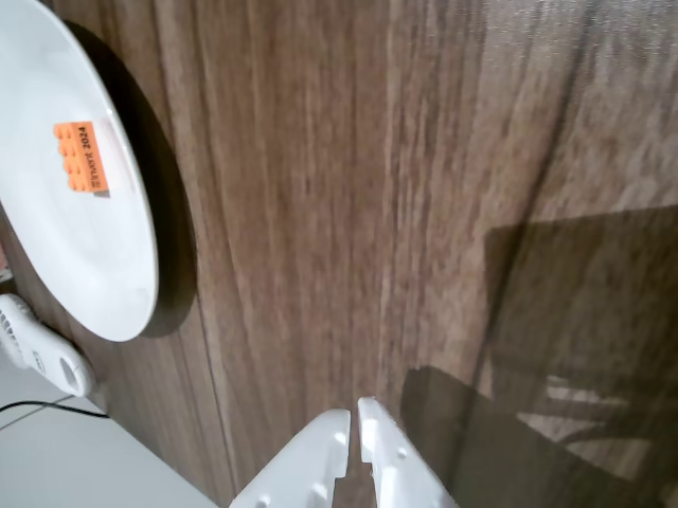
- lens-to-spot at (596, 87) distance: 7.7 cm
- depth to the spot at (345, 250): 13.1 cm
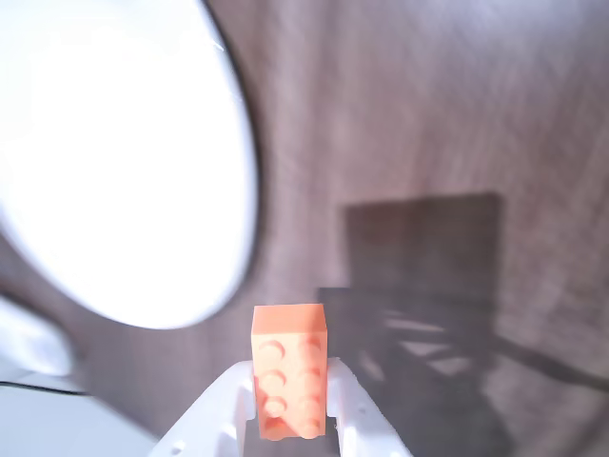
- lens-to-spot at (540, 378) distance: 11.5 cm
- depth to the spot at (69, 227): 18.6 cm
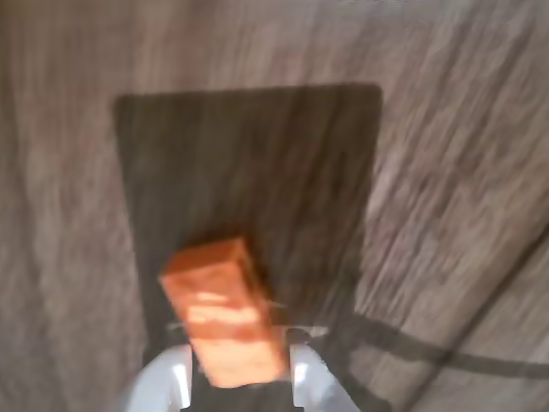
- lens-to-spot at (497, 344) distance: 9.0 cm
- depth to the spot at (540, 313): 8.5 cm
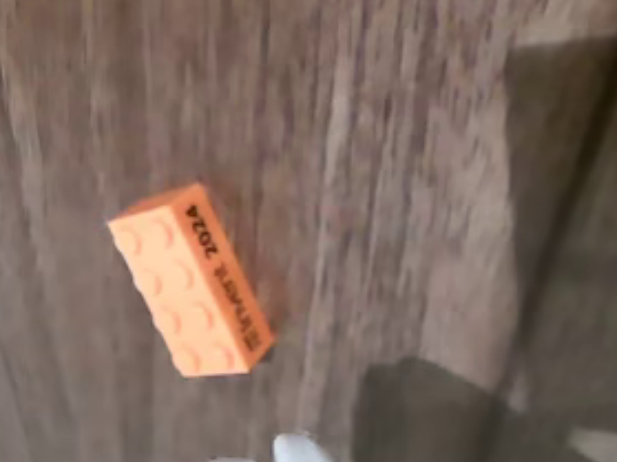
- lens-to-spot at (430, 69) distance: 11.1 cm
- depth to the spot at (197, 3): 12.4 cm
